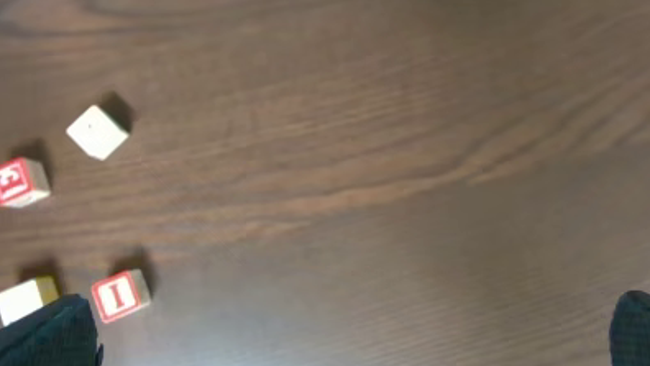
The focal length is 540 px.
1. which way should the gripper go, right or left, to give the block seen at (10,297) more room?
right
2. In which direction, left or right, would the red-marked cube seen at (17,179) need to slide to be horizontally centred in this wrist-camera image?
right
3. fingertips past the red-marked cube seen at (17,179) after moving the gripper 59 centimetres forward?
Yes.
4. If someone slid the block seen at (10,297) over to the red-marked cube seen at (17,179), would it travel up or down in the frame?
up
